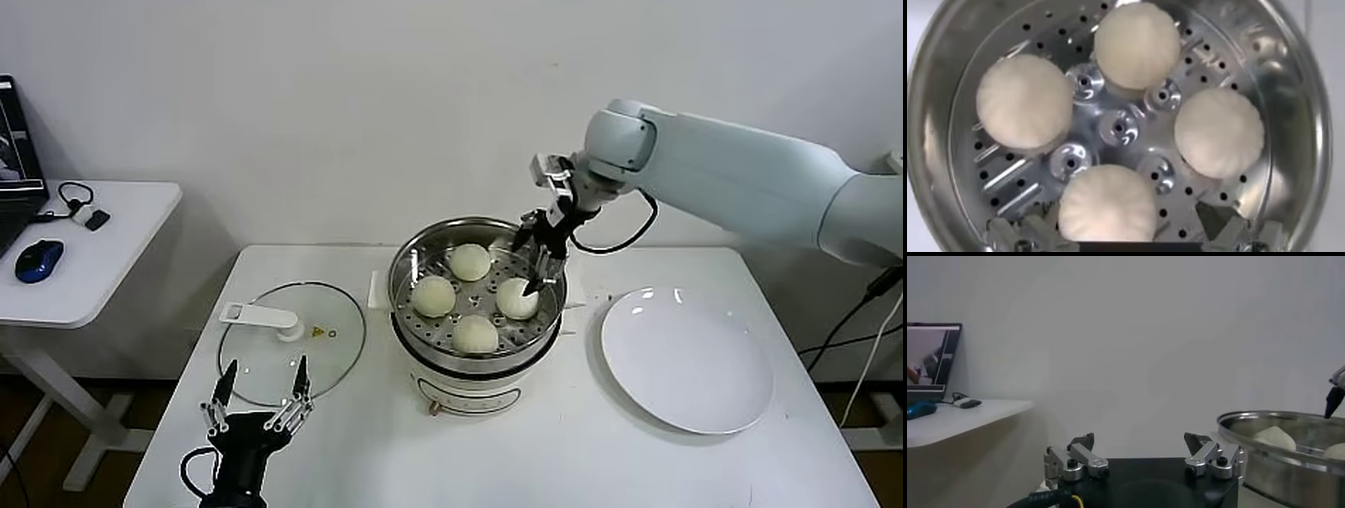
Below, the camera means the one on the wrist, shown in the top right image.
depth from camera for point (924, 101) 235 mm
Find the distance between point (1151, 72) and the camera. 309 mm
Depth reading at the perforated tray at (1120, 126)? 316 mm
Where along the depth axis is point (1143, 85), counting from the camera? 317 mm
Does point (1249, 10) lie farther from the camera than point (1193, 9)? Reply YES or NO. NO
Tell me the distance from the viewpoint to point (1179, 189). 309 mm
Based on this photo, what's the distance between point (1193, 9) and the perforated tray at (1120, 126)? 140 mm
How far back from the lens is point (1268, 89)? 320 mm
